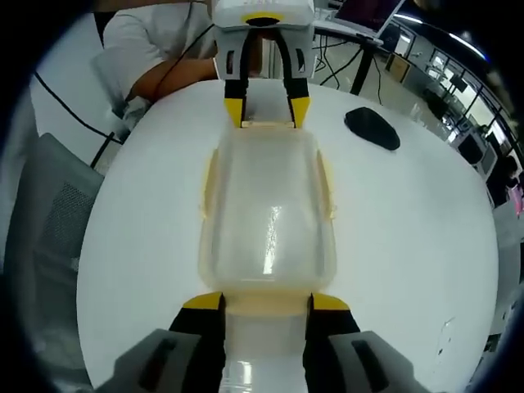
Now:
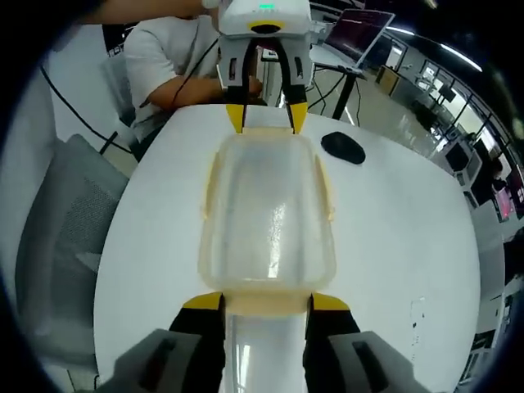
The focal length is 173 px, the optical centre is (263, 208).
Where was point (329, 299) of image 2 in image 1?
on the gripper
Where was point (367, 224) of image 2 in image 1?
[406, 231]
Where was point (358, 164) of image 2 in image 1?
[389, 148]
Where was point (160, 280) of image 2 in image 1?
[132, 307]
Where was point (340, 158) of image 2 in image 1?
[365, 139]
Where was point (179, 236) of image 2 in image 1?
[151, 251]
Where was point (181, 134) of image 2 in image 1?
[164, 117]
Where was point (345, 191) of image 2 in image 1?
[378, 185]
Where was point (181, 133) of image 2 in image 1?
[165, 115]
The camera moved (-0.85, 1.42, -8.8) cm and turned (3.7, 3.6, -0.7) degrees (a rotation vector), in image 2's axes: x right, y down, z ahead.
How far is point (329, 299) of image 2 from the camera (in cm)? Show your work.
Match in image 1: it moves with the camera, so can't triangulate
Estimated depth ≈ 9.1 cm
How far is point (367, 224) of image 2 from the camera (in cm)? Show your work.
Match in image 1: (406, 231)
Lens distortion: too large to triangulate
Estimated depth ≈ 26.1 cm
